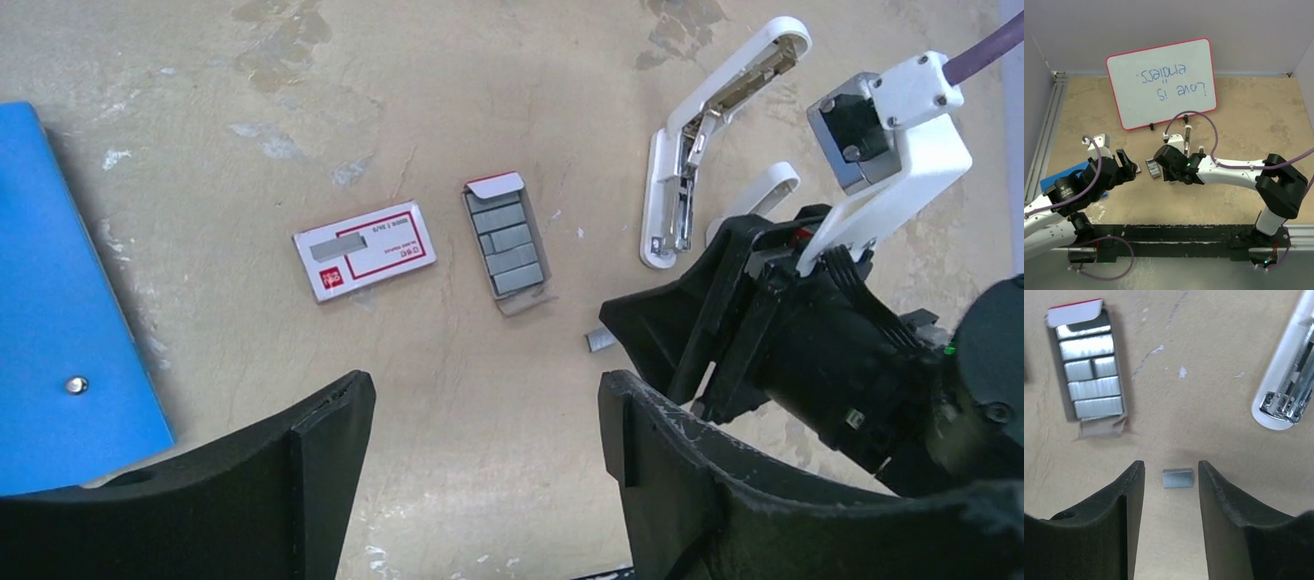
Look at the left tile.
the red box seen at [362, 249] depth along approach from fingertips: 0.124 meters.
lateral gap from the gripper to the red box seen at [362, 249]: 0.076 meters left.
